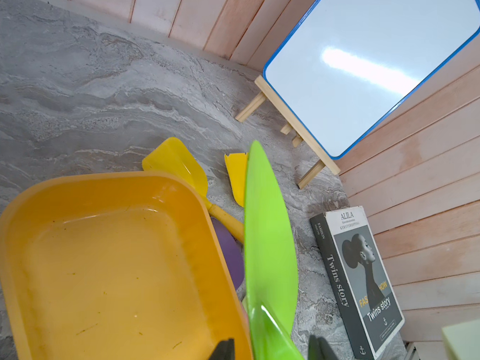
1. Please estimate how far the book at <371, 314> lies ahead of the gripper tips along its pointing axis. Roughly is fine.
27 cm
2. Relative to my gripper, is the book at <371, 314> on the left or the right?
right
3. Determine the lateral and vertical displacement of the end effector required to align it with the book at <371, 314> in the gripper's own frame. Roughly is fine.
20 cm to the right, 29 cm down
